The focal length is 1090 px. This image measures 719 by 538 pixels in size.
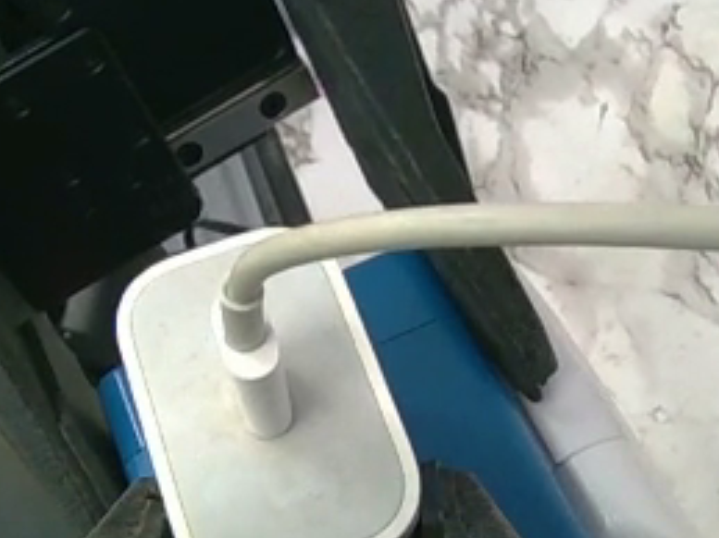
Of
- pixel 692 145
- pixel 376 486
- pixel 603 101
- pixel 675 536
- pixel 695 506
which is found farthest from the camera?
pixel 603 101

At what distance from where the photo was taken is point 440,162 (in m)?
0.17

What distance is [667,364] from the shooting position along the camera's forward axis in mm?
423

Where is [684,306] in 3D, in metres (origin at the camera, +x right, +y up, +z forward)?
(0.128, -0.015, 0.429)

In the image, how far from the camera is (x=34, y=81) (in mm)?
192

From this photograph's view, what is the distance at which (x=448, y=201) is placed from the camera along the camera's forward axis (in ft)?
0.56

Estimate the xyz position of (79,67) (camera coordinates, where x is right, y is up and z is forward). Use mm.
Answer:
(-49, 35, 194)

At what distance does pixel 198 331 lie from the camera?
123 millimetres

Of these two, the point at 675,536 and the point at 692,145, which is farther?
the point at 692,145

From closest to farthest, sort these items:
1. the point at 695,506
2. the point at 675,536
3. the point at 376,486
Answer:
1. the point at 376,486
2. the point at 675,536
3. the point at 695,506

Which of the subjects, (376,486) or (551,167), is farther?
(551,167)

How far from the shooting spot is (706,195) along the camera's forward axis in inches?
17.45

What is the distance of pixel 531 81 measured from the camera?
54.9 centimetres

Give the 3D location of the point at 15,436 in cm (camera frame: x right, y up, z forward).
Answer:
(-5.2, -2.5, 16.2)

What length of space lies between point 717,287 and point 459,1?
267mm

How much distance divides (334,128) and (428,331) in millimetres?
502

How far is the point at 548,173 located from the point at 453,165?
353 mm

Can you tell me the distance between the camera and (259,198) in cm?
69.2

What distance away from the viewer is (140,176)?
21.2cm

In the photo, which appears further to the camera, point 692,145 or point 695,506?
point 692,145

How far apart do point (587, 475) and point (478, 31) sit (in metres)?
0.46

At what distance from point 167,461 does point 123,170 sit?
105mm

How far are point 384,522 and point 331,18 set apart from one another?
85 mm
